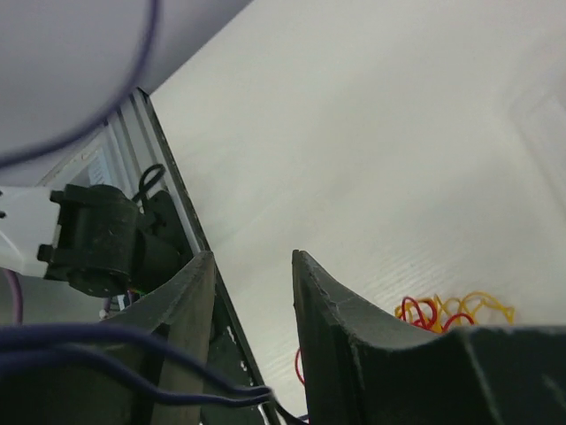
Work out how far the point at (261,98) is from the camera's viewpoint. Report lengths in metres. Approximately 0.446 metres.
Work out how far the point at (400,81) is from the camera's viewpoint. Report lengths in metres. Approximately 0.371 metres.
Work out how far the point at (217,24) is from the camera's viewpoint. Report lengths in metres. Approximately 0.564 metres.
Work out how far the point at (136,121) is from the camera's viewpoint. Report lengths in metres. Approximately 0.548 metres.
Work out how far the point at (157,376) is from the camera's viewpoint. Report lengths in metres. Approximately 0.062 metres.
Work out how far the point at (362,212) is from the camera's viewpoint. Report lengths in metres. Approximately 0.344 metres.
